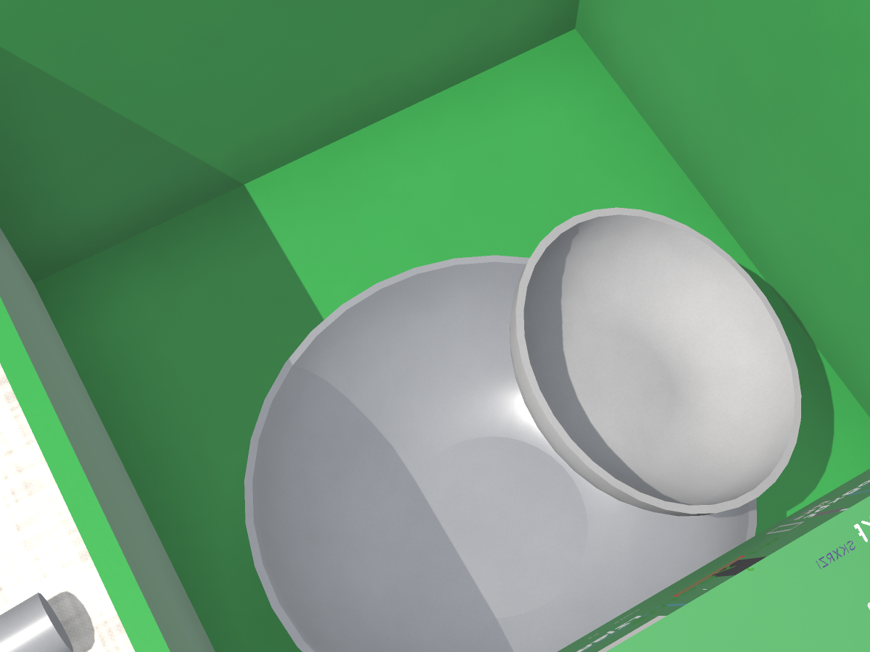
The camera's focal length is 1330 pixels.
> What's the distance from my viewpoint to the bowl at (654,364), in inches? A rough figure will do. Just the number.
20
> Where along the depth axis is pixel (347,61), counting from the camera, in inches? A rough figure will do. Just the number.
23
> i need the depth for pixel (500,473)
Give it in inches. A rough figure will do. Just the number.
22
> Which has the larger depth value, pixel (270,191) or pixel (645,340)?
pixel (270,191)
